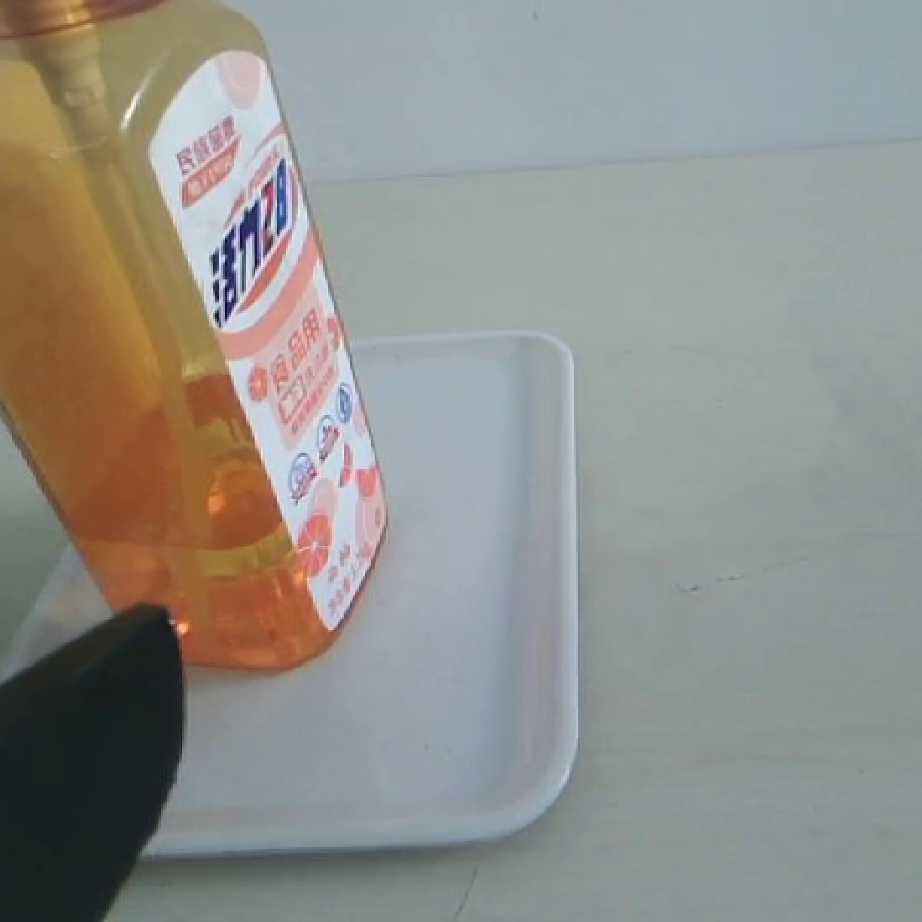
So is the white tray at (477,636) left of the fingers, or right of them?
left

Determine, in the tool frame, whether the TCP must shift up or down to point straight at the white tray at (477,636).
down

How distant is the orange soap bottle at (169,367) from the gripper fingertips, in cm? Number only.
18.3

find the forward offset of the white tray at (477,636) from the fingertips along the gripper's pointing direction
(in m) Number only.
0.191

